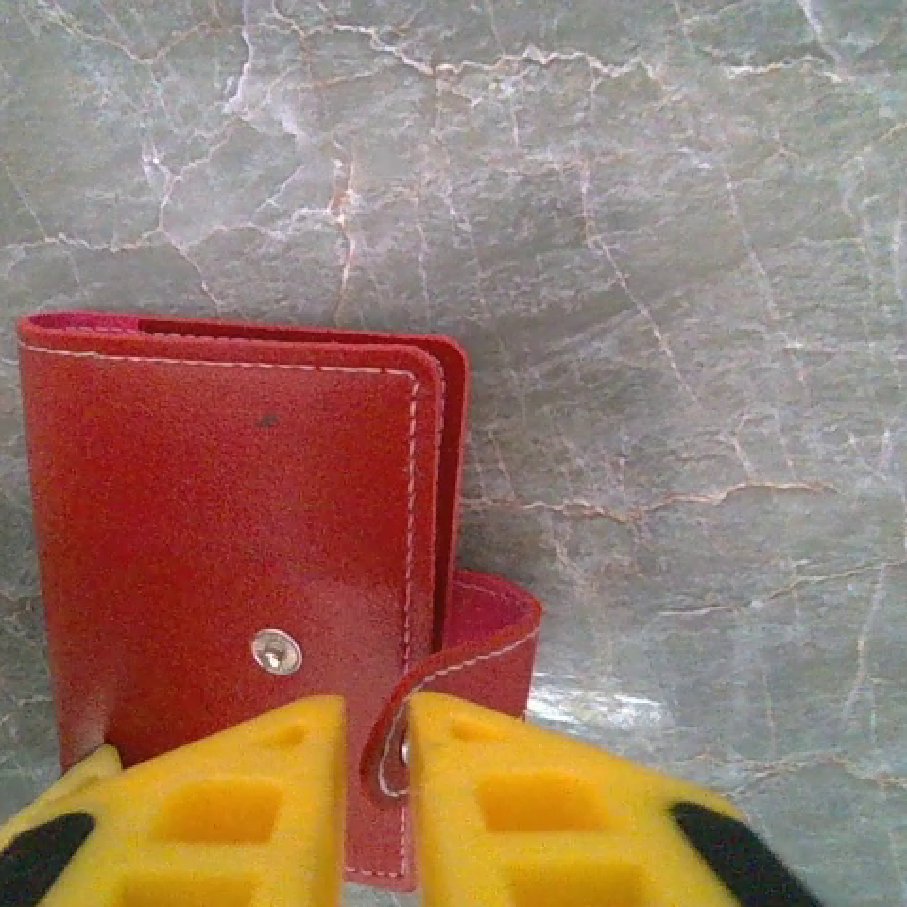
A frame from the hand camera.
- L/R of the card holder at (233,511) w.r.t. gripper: left
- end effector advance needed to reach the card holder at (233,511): 3.1 cm
